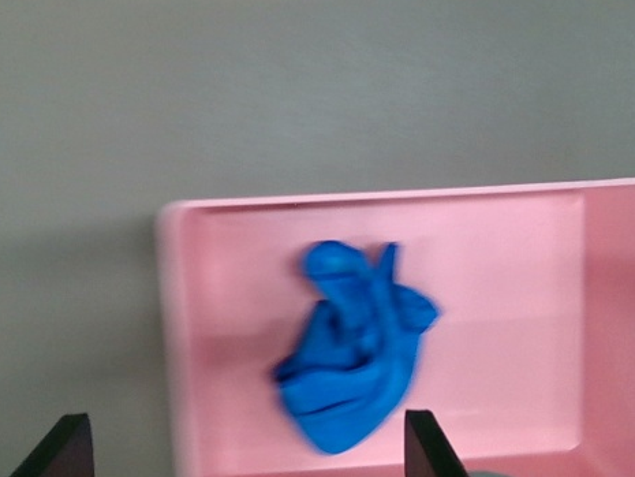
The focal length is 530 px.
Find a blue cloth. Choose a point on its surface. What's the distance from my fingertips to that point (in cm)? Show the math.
Where the fingertips would meet: pixel (248, 420), depth ≈ 16.4 cm
Blue cloth: pixel (348, 372), depth ≈ 38.3 cm
Forward = object depth - fingertip depth = 38.3 - 16.4 = 21.9 cm
Right of the fingertips ≈ 5.8 cm
Down from the fingertips ≈ 4.5 cm
Total distance = √(forward² + right² + down²) = √(21.9² + 5.8² + 4.5²) = 23.1 cm
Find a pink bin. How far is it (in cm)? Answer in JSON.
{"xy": [555, 372], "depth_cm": 42.6}
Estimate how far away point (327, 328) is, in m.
0.38
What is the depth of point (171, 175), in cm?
39.8
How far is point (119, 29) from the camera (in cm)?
38.4
